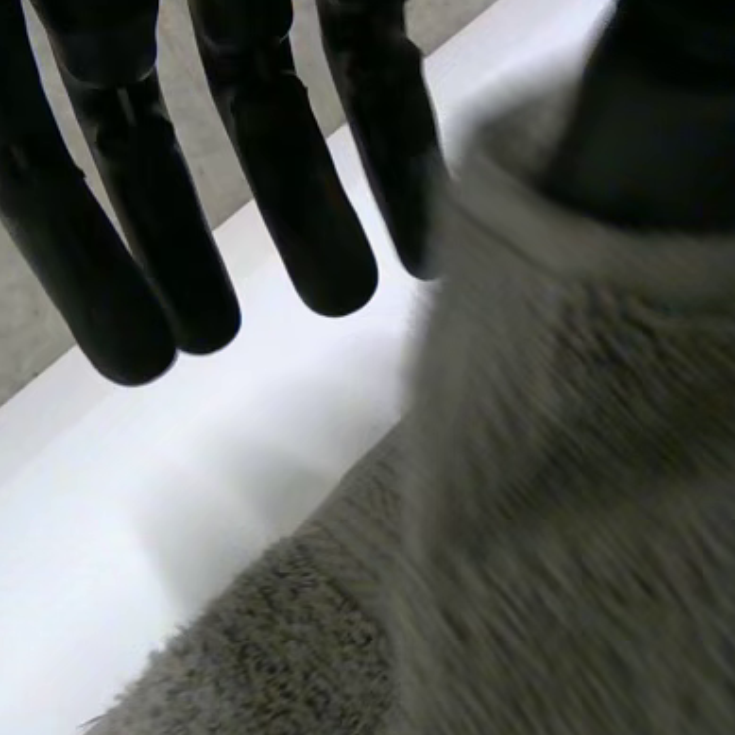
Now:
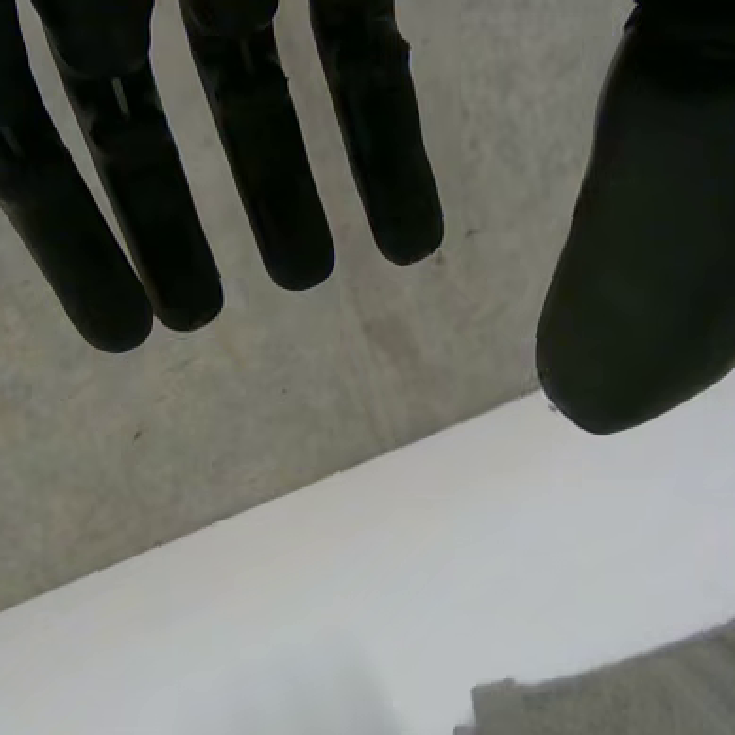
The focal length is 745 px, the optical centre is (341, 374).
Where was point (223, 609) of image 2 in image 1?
[151, 389]
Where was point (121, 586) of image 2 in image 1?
[8, 429]
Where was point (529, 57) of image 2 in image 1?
out of view
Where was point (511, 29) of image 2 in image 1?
out of view
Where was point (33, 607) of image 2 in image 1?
out of view
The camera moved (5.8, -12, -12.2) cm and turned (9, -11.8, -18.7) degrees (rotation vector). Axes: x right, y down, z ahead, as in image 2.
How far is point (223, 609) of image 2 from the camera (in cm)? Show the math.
In image 1: (151, 389)
Lens distortion: small
Corrected for the turn = (151, 389) rotated by (-9, 11.8, 18.7) degrees = (291, 467)
Shift in y = 467 − 609 = -142 px
Pixels from centre = 467 − 374 = 93 px
Depth = (focal length × move down − pixels from centre × move ahead) / shift = (745 × (-12) − 93 × (-12.2)) / (-142) = (-8940 − (-1134.6)) / (-142) = -7805.4 / (-142) = 55.0 cm
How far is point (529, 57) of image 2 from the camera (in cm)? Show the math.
In image 1: out of view, so can't triangulate
Depth ≈ 67.6 cm
